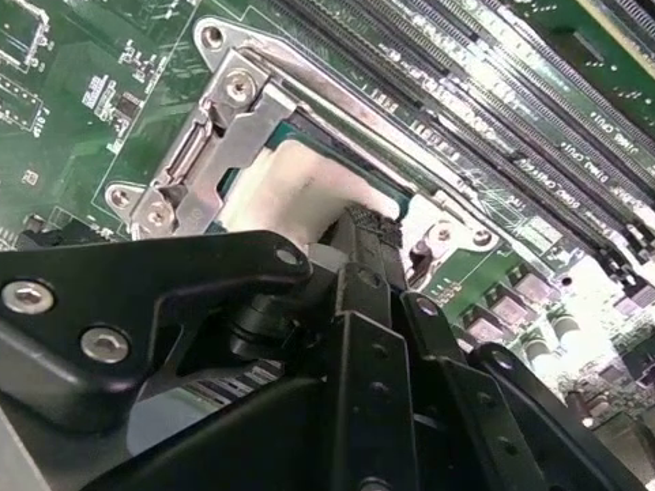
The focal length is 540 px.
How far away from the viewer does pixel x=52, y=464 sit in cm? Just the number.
6.2

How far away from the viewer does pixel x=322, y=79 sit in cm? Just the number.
14.2

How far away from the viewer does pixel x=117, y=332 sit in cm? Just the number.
7.3

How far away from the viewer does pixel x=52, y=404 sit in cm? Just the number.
6.6

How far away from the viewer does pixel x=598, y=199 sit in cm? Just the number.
15.3

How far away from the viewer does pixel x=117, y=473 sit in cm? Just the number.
5.9

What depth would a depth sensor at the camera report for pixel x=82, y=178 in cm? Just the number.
16.1

